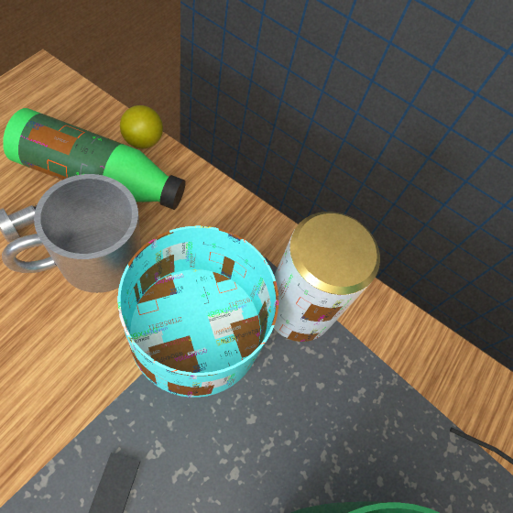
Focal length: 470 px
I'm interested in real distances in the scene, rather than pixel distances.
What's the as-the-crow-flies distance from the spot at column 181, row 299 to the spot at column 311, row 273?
148 mm
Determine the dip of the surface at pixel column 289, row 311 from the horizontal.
90°
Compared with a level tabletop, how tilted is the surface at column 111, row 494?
0°
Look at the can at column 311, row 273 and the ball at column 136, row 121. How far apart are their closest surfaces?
186 mm
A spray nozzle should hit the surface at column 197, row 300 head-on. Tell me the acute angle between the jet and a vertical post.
0°
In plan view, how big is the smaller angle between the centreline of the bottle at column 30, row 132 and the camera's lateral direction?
19°
